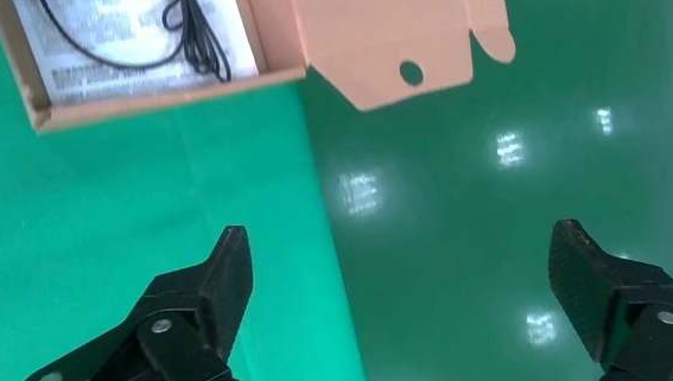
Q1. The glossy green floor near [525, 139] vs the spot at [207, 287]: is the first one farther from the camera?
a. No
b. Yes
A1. b

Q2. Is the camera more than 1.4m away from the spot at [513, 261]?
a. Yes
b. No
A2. b

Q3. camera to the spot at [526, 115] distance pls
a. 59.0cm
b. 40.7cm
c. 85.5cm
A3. a

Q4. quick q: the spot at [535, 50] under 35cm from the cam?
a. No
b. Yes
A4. a

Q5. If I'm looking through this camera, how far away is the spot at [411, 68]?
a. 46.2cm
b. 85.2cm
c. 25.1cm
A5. a

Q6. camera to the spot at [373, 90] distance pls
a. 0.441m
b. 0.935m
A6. a

